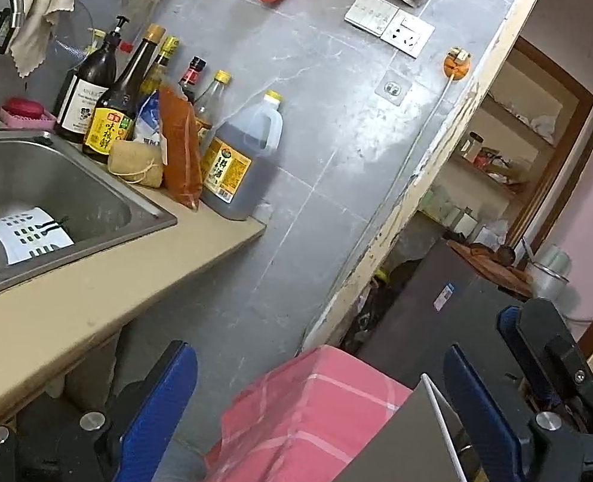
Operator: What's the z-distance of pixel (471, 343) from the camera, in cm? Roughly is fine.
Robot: About 111 cm from the camera.
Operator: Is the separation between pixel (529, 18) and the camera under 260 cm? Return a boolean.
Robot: true
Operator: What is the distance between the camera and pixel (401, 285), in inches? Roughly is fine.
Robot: About 65 in.
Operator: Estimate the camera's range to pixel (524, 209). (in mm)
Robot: Its depth is about 1768 mm.
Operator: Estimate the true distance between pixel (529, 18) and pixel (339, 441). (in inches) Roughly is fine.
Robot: The distance is about 89 in.
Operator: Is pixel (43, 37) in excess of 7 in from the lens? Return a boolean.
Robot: true
